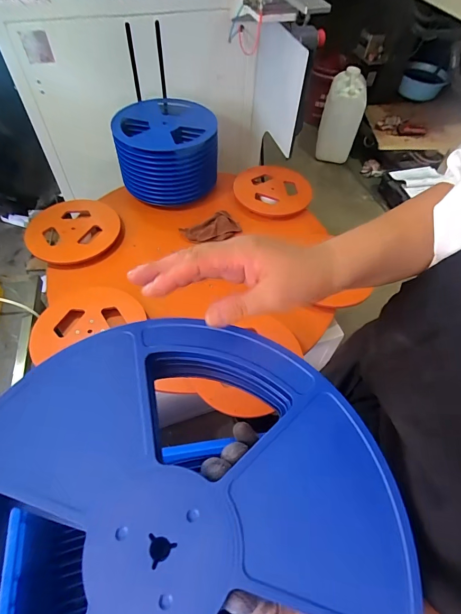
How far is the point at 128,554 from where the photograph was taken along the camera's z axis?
0.736ft

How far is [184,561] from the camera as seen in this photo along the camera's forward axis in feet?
0.731

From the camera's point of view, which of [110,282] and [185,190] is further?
[185,190]

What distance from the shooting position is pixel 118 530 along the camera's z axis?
23.1 centimetres

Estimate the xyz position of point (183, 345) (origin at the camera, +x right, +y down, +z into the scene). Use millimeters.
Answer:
(-39, 32, 287)

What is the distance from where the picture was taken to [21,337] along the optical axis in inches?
36.56

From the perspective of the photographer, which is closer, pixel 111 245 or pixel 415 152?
pixel 111 245

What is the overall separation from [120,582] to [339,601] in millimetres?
138

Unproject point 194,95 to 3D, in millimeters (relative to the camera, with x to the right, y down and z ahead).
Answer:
(-141, -835, 1367)

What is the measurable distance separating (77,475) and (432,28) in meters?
2.589

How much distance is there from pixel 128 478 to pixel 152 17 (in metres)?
1.351

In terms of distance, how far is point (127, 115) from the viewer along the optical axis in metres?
1.107

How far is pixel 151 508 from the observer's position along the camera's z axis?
0.775 ft

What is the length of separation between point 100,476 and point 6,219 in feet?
6.587

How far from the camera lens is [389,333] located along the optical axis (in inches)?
11.55

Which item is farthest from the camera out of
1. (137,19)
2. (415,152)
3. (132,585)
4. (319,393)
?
(415,152)

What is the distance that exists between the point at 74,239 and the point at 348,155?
190.1cm

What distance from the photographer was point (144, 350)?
0.935ft

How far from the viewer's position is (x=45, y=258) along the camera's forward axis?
100.0 cm

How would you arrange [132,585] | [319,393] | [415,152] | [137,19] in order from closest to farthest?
[132,585] → [319,393] → [137,19] → [415,152]

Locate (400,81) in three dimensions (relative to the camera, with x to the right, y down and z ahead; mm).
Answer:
(1140, -1511, 2312)

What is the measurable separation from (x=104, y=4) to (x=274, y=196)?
745 millimetres
